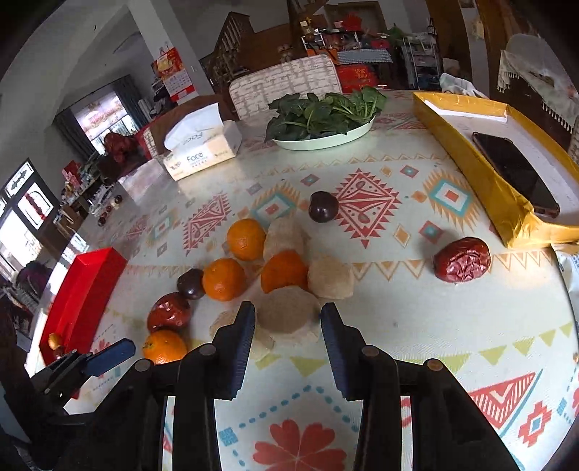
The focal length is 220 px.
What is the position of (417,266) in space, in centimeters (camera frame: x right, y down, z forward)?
(9.4, 1.1, 13.9)

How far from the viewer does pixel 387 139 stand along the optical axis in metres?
0.258

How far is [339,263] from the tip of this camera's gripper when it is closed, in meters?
0.042

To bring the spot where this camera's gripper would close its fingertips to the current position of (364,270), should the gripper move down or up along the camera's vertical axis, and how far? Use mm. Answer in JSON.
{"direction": "up", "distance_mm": 22}

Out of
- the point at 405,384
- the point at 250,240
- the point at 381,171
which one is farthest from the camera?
the point at 381,171

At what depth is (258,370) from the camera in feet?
0.428

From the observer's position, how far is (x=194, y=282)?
17.2 centimetres

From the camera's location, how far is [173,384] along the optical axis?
0.062m

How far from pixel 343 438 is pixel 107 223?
0.653m

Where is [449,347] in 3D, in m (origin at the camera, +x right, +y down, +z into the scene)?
(0.099, 0.058, 0.098)

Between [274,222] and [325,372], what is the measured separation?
0.381 ft

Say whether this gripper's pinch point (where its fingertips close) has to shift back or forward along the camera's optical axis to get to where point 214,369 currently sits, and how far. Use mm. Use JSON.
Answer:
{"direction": "back", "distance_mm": 59}

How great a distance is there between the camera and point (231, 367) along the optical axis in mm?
71

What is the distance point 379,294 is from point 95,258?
0.441 m

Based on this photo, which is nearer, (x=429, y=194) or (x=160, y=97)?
(x=429, y=194)

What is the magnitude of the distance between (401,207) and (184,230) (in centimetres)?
25.1

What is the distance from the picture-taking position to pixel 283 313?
11.6 cm

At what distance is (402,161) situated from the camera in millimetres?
217

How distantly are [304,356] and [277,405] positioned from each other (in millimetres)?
36

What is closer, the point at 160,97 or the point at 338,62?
the point at 338,62

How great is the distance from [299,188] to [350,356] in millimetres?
196

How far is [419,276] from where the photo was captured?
0.134 meters

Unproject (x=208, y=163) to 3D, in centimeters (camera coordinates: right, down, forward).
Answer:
(-14.0, -15.6, 36.3)

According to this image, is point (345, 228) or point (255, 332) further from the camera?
point (345, 228)

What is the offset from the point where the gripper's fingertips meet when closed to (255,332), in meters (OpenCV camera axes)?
(-0.019, 0.012, -0.005)

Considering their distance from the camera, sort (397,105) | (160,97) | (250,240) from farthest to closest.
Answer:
(160,97), (397,105), (250,240)

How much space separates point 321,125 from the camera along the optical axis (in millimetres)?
259
